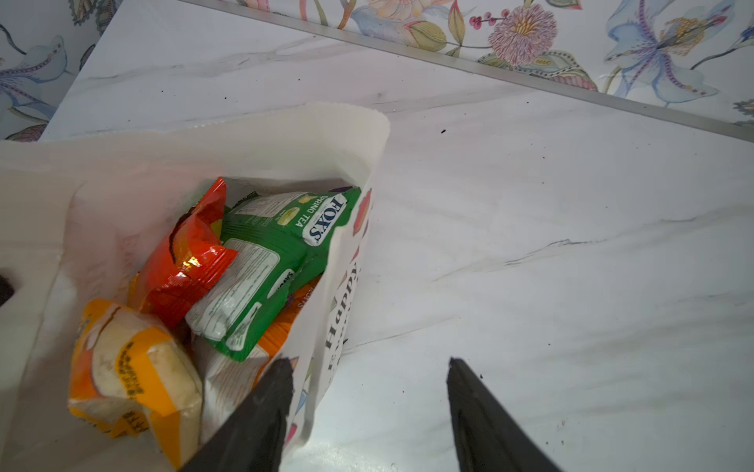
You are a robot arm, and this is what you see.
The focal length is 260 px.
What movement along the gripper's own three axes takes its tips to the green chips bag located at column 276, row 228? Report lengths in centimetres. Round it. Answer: left: 6, up: 0, forward: 10
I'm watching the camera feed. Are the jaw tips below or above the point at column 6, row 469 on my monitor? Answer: Above.
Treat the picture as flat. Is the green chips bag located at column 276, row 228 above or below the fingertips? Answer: Above.
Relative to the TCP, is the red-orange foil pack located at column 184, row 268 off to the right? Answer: No.
